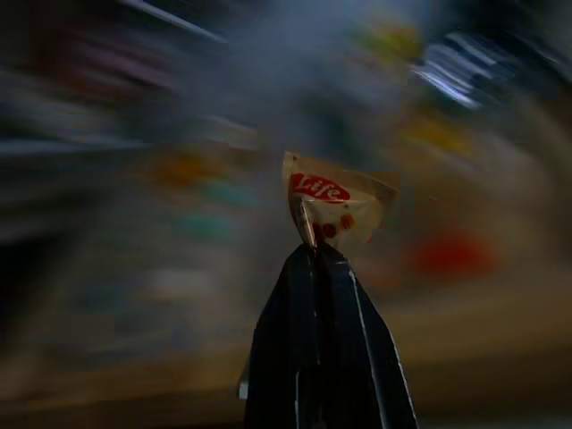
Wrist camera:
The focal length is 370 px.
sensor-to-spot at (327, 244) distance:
10.0 centimeters
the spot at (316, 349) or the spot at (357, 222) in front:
the spot at (316, 349)
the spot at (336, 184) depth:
11.4 centimeters
